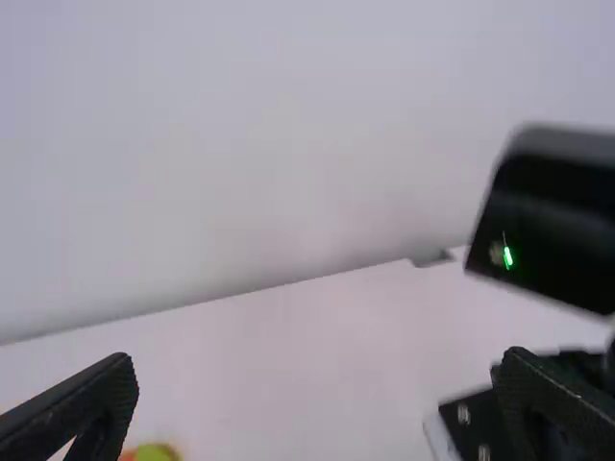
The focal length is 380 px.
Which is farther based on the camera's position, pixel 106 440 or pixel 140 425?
pixel 140 425

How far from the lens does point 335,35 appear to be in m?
0.423

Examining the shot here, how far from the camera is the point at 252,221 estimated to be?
510mm

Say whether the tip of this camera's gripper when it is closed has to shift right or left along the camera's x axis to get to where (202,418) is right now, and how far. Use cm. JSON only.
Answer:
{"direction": "left", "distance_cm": 11.4}

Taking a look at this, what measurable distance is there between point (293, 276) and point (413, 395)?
0.256 m

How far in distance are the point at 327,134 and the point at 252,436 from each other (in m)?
0.350

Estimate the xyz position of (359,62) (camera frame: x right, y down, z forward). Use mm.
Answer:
(52, -204, 444)

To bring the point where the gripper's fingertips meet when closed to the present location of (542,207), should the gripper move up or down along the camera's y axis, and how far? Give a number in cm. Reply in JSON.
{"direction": "up", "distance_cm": 4.3}

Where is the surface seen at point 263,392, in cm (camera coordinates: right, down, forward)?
(-5.5, 16.6, 39.3)

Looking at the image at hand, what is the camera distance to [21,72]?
36.7 centimetres

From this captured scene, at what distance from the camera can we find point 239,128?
1.463ft

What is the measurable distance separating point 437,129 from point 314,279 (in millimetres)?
272

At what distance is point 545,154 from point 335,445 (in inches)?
12.33

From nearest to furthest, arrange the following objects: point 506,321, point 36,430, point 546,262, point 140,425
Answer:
1. point 36,430
2. point 546,262
3. point 140,425
4. point 506,321

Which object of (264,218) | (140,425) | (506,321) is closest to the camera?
(140,425)

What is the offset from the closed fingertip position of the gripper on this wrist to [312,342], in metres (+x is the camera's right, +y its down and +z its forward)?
(-0.004, 0.094, 0.350)

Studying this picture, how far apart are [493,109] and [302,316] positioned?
389 millimetres

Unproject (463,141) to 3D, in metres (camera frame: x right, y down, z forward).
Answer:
(0.212, -0.133, 0.535)

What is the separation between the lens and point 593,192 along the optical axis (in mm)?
117

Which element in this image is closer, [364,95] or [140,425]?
[140,425]

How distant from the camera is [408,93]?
478 mm

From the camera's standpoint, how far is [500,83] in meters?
0.504

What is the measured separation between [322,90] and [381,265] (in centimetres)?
26.2

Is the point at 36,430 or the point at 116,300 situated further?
the point at 116,300

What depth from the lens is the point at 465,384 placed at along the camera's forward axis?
382mm

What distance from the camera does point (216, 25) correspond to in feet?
1.274

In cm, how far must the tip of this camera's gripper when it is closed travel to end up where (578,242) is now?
9.5
